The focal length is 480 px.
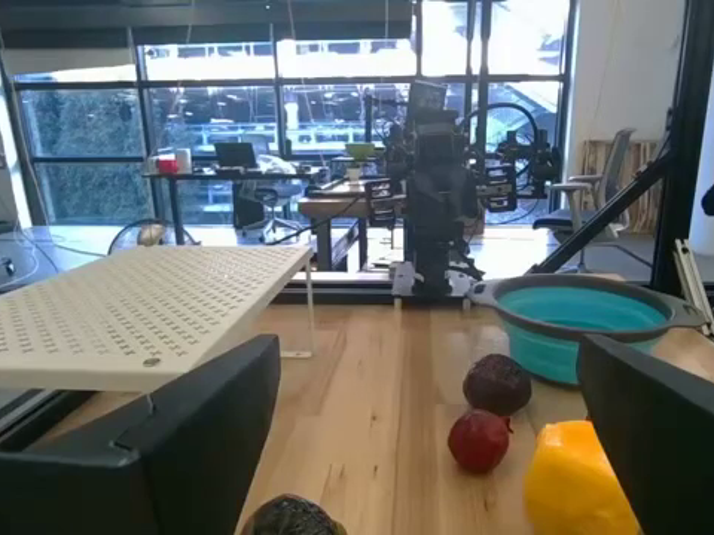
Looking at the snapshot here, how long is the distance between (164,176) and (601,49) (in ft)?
12.682

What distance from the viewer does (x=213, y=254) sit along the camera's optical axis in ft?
1.779

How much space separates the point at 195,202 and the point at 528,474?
4658 mm

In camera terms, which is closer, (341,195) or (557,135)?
(341,195)

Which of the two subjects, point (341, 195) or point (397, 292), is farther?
point (341, 195)

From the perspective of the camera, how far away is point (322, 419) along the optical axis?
46.2cm

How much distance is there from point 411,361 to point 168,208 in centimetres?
454.5

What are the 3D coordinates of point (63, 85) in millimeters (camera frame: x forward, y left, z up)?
(4567, 2650, 1652)

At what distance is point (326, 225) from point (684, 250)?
1.576m

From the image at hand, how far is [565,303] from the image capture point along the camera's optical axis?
1.996ft

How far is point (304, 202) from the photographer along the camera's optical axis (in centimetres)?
204.8

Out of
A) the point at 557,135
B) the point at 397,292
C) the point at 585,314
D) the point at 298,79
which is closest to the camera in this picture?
the point at 585,314

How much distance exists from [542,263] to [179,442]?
0.737 meters

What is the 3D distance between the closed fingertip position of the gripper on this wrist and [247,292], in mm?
316

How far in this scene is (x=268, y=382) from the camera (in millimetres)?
98

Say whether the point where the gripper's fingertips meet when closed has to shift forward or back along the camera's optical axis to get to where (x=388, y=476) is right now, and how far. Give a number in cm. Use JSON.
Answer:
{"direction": "forward", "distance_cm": 27.1}

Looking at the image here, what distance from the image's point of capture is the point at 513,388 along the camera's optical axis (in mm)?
440

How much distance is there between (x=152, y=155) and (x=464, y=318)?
4.545 metres

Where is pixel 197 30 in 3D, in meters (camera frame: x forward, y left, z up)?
(4.339, 1.391, 2.080)

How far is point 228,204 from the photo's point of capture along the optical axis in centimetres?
457.3

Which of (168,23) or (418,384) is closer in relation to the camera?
(418,384)

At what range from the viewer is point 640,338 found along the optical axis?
1.464 feet

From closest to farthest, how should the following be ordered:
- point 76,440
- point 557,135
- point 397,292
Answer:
point 76,440 < point 397,292 < point 557,135

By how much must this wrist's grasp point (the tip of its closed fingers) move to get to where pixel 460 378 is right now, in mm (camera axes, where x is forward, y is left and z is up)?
(418, -97, -103)

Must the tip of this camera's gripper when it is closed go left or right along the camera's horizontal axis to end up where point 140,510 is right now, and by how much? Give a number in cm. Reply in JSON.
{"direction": "left", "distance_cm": 4.4}

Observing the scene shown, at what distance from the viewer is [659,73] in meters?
3.465

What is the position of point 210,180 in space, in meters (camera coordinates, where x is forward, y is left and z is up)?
(4.481, 1.314, 0.787)
